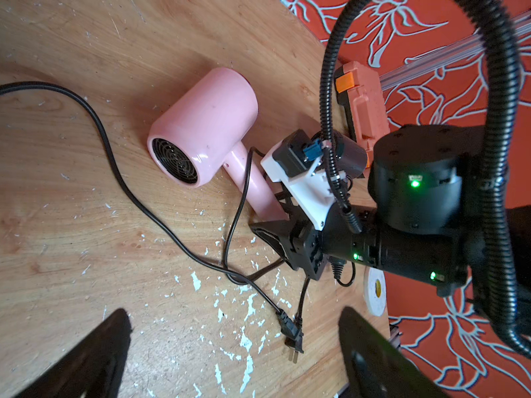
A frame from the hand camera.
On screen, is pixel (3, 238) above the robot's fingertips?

Yes

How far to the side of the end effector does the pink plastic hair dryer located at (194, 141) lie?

3.4 cm to the left

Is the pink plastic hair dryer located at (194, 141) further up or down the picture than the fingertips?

Up

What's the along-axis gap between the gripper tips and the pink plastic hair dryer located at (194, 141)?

Around 13.3 cm

